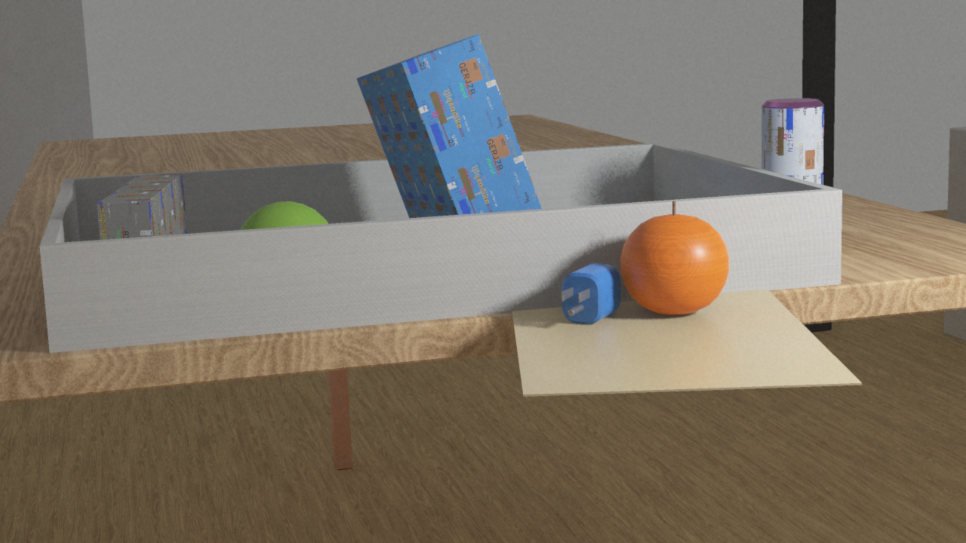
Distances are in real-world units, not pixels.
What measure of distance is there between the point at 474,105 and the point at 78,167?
1194 millimetres

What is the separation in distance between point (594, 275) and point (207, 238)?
0.273 m

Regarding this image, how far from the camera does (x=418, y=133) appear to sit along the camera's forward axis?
1112mm

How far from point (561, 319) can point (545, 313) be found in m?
0.024

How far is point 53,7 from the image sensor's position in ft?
18.998

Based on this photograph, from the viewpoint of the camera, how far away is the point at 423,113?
42.52 inches

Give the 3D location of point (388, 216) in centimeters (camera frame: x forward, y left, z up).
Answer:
(142.6, 9.5, 5.5)

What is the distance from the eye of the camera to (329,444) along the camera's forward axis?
3348 millimetres

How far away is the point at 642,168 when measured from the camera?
1481 mm

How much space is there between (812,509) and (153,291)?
6.853 ft

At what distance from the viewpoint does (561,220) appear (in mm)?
1059

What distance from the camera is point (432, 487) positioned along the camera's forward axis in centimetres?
303.1

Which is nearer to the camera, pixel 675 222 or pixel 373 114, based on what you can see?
pixel 675 222

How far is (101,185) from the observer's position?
135.4cm

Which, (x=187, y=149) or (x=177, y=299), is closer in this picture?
(x=177, y=299)

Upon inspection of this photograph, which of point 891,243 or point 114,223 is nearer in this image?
point 114,223

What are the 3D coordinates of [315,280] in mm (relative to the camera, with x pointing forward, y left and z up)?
(1022, 120, -6)
